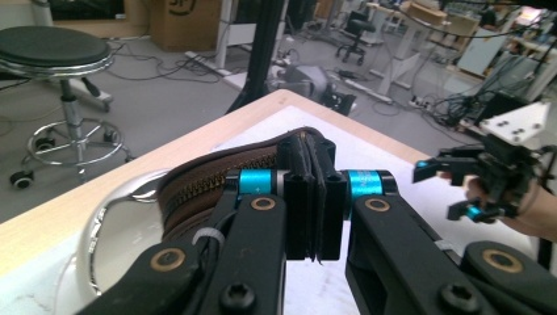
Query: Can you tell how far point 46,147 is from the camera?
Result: I'd say 114.5 centimeters.
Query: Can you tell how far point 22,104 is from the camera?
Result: I'd say 139.0 centimeters.
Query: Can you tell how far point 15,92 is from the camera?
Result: I'd say 144.7 centimeters.
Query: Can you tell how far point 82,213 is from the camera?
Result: I'd say 33.5 centimeters.
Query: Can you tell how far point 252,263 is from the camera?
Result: I'd say 5.5 centimeters.
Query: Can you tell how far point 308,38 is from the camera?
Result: I'd say 371.2 centimeters.
